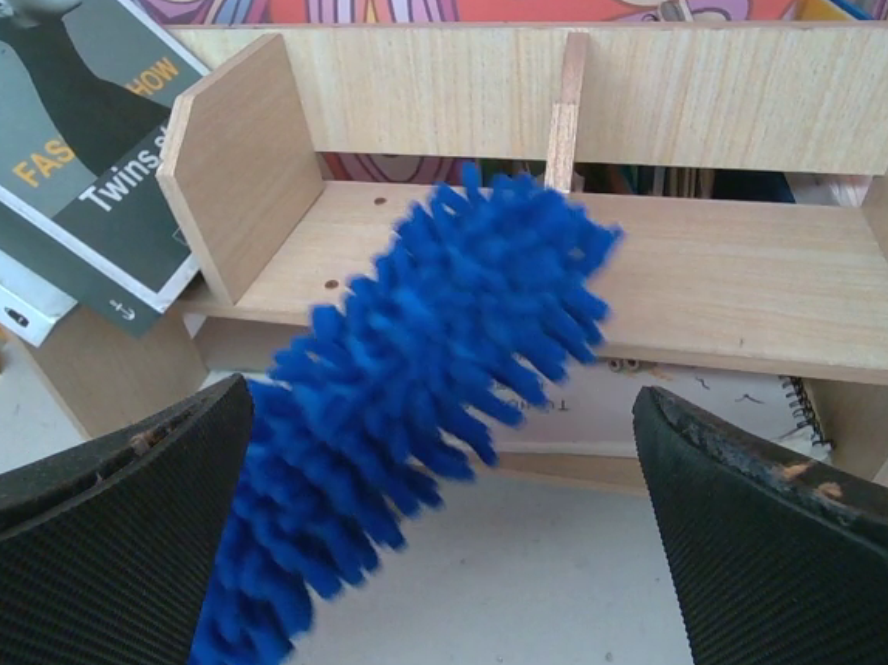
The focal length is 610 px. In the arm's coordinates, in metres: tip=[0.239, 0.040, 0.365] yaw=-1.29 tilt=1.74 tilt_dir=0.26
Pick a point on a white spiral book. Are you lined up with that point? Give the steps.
White spiral book: pixel (585, 418)
Spot straight below the gripper: (467, 604)
Gap right in the picture ≈ 0.078 m
Gap up in the picture ≈ 0.174 m
Picture right, in the arm's axes = (cos(yaw), sin(yaw)) = (cos(-1.29), sin(-1.29)) = (0.277, -0.961)
Picture up, in the arm's axes = (-sin(yaw), cos(yaw)) = (0.961, 0.277)
Move = gap right × picture right + gap up × picture up = 0.078 × (0.277, -0.961) + 0.174 × (0.961, 0.277) = (0.189, -0.027) m
Goal = tip + move = (0.239, 0.040) + (0.189, -0.027) = (0.428, 0.013) m
Length of the move = √(0.189² + (-0.027)²) = 0.191 m
Lined up (within 0.02 m)? 0.191 ≥ 0.02, so no
